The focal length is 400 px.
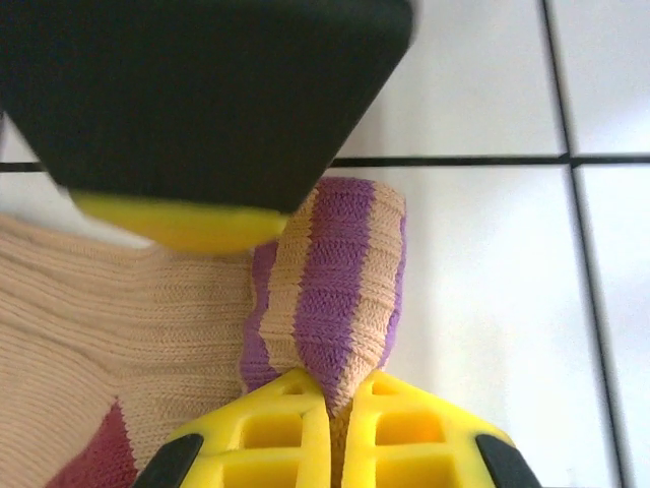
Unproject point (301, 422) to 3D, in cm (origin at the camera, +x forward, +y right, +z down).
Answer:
(6.9, -0.4, 3.0)

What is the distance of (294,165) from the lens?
6.2 cm

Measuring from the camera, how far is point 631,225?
0.417 feet

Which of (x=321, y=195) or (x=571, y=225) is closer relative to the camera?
(x=321, y=195)

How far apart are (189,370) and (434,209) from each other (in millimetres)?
90

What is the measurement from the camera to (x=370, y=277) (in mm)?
90

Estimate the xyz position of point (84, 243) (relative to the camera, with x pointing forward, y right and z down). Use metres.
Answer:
(0.130, -0.077, -0.001)

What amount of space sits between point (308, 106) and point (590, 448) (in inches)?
4.82

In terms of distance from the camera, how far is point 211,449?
6.0cm

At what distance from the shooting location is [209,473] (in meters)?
0.055

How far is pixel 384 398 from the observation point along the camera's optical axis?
0.077m

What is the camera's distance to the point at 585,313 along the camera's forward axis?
0.121 metres

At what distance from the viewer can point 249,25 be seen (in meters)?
0.047

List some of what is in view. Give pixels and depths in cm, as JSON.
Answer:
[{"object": "purple-striped cuff", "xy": [335, 276], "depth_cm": 9.0}]

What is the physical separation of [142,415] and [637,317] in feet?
0.486

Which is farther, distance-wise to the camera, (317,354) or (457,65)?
(457,65)

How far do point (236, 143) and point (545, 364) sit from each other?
111 mm

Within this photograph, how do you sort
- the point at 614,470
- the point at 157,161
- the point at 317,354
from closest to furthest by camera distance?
the point at 157,161, the point at 317,354, the point at 614,470
